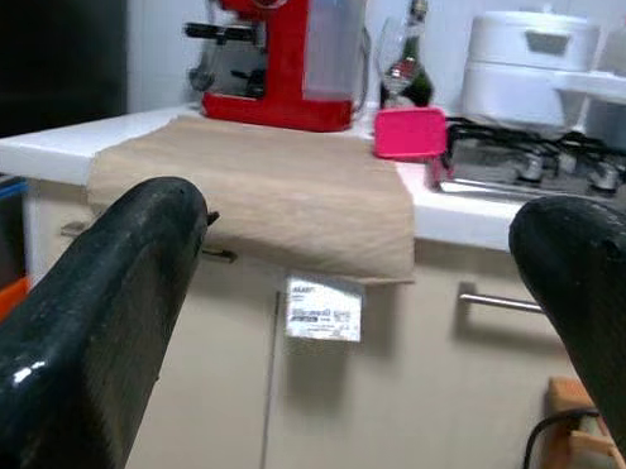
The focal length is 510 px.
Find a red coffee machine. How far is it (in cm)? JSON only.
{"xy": [300, 5], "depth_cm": 76.6}
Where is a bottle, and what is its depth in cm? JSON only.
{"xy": [417, 94], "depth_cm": 84.8}
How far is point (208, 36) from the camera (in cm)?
87.2
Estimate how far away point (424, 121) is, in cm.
63.6
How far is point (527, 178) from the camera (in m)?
0.524
